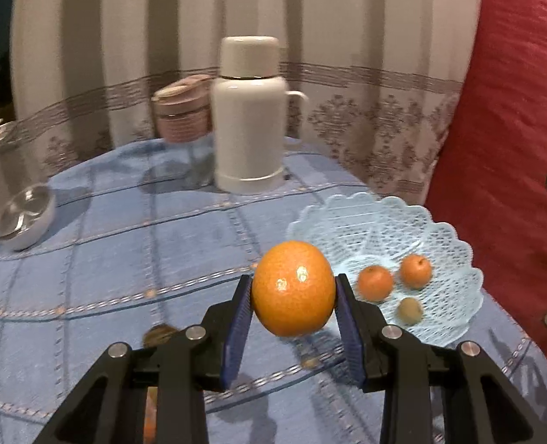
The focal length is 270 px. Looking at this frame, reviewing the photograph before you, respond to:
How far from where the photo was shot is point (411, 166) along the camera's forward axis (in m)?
0.873

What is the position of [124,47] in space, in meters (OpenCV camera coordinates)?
(-0.278, -0.311, 0.353)

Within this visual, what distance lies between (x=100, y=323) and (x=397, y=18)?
2.959 feet

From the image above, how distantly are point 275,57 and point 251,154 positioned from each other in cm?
15.4

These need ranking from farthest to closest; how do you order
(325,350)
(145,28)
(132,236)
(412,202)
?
(412,202) > (145,28) > (132,236) > (325,350)

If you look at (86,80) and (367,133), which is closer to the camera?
(86,80)

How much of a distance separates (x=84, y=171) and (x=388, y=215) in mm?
547

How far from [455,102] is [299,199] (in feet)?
2.978

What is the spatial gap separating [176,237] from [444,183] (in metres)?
1.052

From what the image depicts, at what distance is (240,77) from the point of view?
1.108ft

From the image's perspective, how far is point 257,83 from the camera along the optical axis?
0.338 metres

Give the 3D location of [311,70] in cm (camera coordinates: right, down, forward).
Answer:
(8.5, -36.3, 56.2)

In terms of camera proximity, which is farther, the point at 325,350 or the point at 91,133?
the point at 91,133

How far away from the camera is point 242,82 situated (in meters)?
0.336

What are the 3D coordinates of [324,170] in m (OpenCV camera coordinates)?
(0.097, -0.097, 0.496)

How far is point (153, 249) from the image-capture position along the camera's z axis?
0.320 m

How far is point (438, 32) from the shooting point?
58.4cm

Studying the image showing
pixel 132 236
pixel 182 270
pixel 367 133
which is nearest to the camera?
pixel 182 270

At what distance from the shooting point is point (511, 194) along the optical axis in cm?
65.9

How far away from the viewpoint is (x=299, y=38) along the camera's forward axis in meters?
0.527

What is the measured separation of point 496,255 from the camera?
734 millimetres

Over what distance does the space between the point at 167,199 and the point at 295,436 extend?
14.72 inches

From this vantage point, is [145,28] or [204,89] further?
[145,28]
